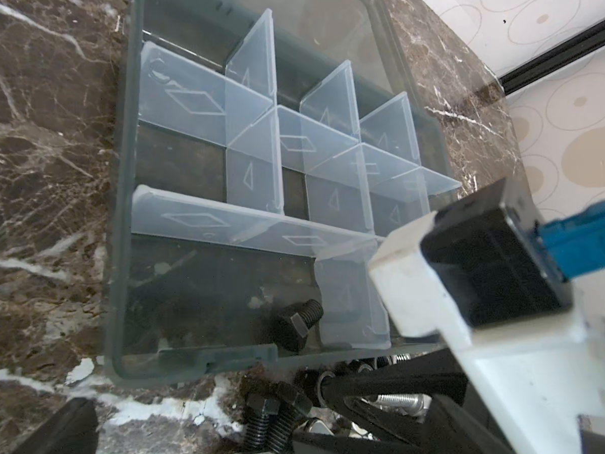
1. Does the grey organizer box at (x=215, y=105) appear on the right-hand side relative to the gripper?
No.
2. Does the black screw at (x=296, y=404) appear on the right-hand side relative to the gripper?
Yes.
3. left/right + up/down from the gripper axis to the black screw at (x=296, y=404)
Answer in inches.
The sideways and vertical offset from the gripper's axis to the black screw at (x=296, y=404) is 0.9 in right and 3.2 in down.
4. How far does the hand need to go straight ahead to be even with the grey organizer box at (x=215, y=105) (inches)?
5.4 in from the fingertips.
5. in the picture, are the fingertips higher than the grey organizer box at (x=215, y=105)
No.
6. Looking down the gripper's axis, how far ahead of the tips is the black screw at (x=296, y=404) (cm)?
About 6.7 cm, forward only.
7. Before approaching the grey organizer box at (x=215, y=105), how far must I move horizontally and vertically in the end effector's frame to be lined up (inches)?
Move the gripper 0.8 in left and 2.3 in up.
